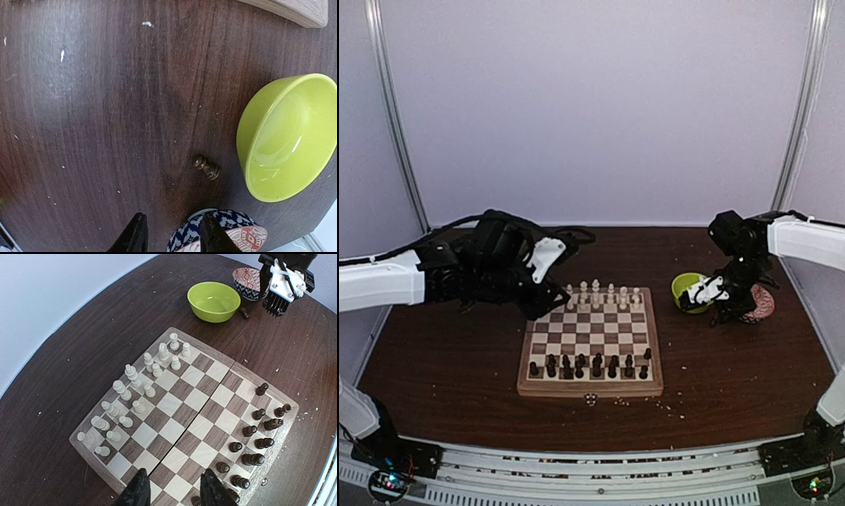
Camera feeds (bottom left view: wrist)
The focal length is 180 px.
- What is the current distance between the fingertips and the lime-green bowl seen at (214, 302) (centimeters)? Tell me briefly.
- Close to 38.7 cm.
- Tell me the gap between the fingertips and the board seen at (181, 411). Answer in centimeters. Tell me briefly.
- Estimated at 17.4 cm.
